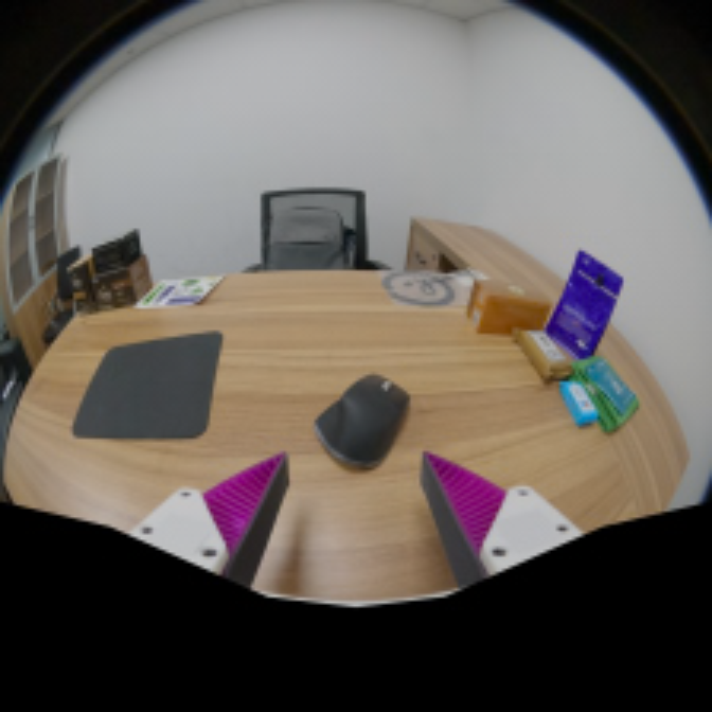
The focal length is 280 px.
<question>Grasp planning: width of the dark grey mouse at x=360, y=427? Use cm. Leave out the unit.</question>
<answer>6.2</answer>
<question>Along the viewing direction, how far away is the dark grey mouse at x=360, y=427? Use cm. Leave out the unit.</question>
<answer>25.2</answer>
